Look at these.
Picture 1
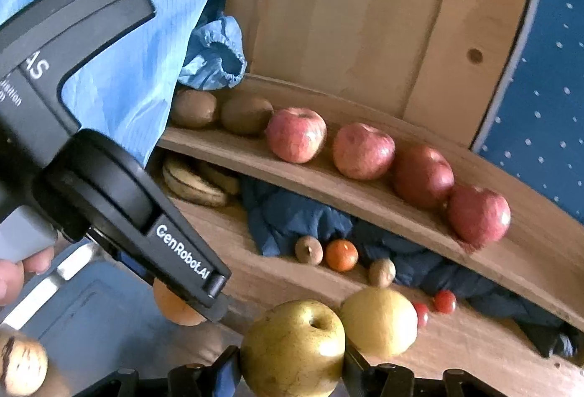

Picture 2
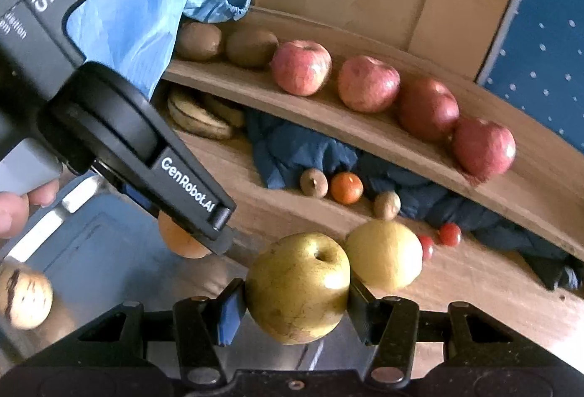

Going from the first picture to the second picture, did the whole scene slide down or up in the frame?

up

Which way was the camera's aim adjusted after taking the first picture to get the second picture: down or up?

down

